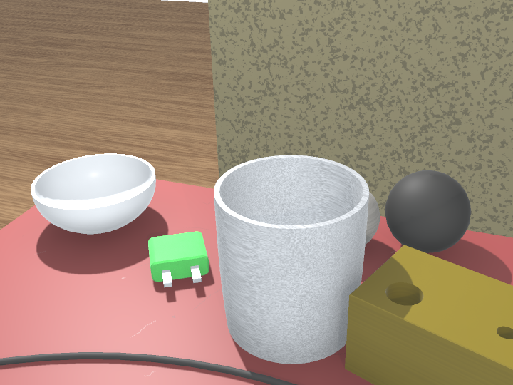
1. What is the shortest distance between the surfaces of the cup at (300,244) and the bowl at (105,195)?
roughly 116 mm
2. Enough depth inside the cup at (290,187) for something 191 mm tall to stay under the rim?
no
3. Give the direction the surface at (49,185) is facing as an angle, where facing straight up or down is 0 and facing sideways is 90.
roughly 75°
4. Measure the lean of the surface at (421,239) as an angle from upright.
roughly 13°
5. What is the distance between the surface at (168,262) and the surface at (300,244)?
roughly 153 mm
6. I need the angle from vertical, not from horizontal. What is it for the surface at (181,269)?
roughly 0°
